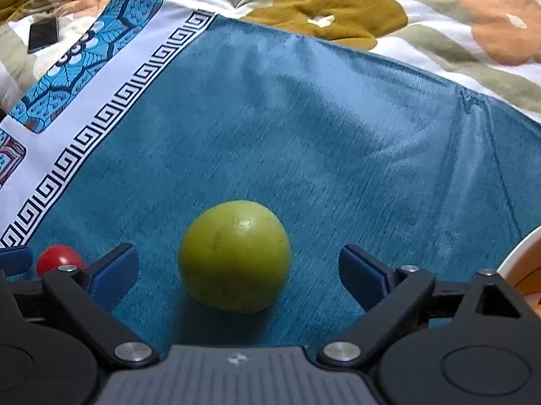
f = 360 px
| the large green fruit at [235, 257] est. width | 5.1 centimetres. |
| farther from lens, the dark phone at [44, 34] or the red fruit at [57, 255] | The dark phone. |
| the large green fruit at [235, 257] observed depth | 14.8 centimetres. |
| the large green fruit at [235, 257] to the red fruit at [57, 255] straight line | 11.1 centimetres. |
